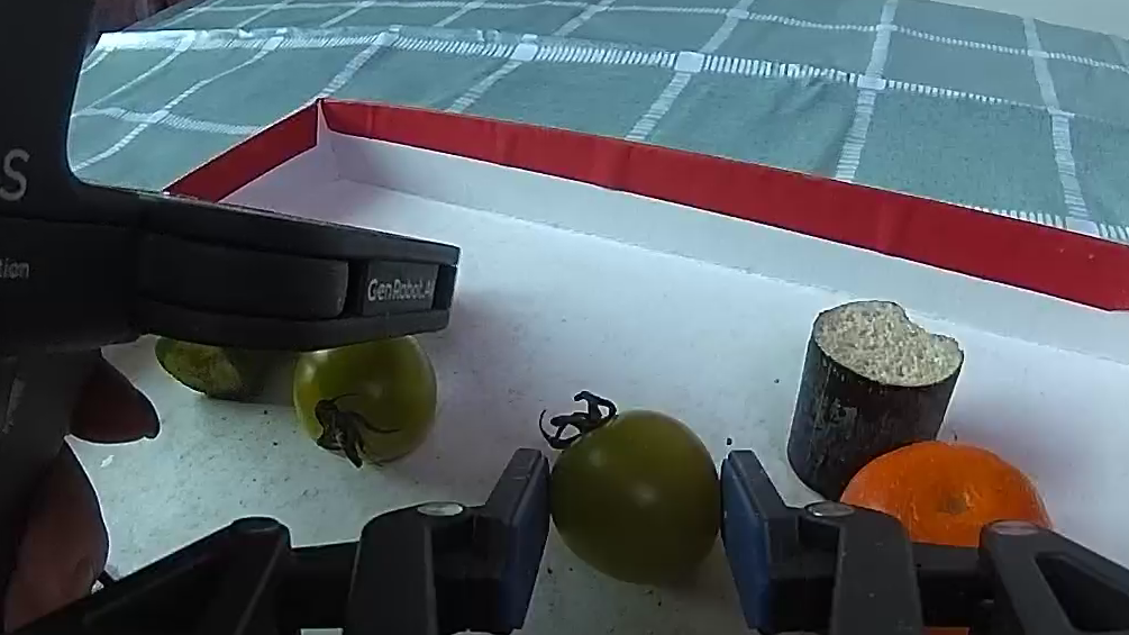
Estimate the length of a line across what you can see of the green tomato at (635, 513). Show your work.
Real span ≈ 3.0 cm
Edge pixels: (624, 412), (644, 584)
Apparent span = √((644 − 624)² + (584 − 412)²) = 173 px
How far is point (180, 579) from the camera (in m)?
0.074
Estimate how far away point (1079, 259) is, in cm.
20.9
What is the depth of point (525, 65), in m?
0.427
